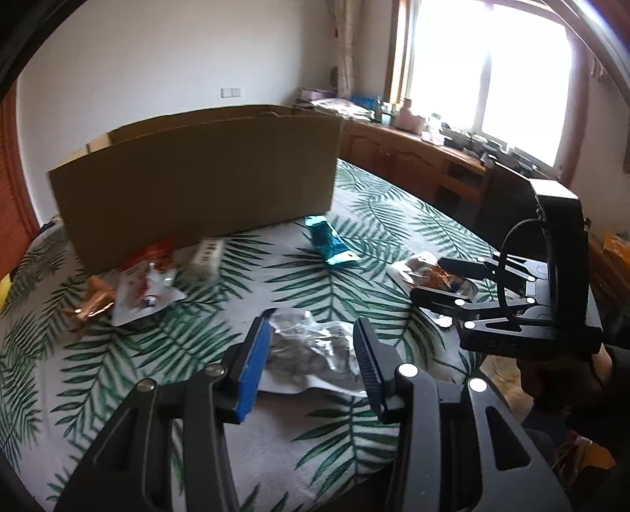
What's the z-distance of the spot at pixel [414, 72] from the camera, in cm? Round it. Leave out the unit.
134
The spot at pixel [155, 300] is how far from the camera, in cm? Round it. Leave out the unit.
16
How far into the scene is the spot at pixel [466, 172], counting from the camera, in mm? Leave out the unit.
1006
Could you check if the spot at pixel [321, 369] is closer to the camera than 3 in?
No.
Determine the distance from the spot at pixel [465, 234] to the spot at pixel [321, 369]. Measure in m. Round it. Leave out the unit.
0.30
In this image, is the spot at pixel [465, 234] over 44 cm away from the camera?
No.
